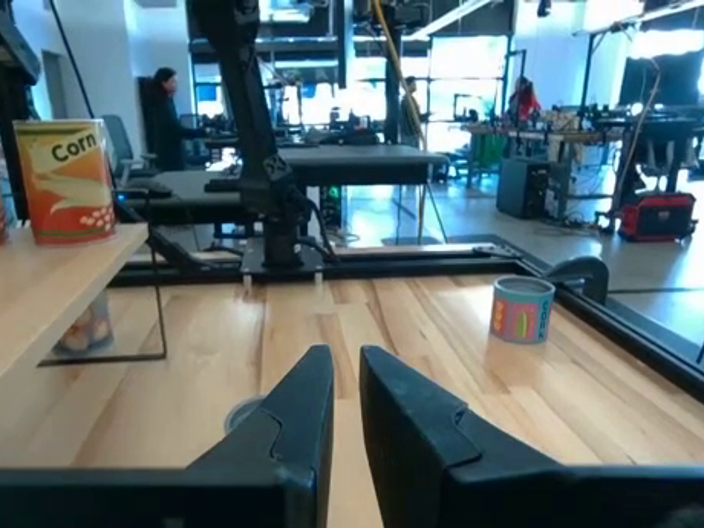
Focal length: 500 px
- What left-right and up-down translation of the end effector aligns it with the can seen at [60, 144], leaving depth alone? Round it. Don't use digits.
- Left by twenty centimetres / up by two centimetres
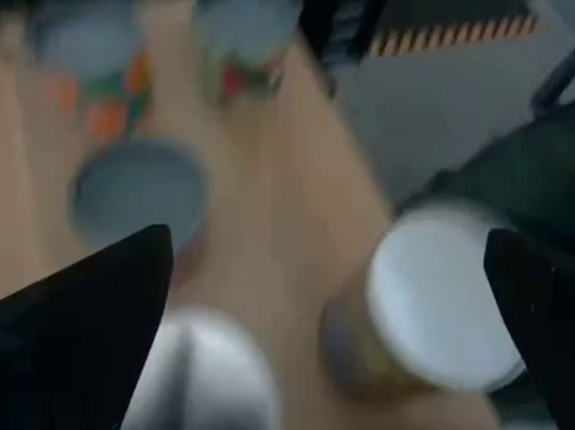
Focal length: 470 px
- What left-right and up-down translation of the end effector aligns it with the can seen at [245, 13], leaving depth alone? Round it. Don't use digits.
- Left by four centimetres / up by five centimetres
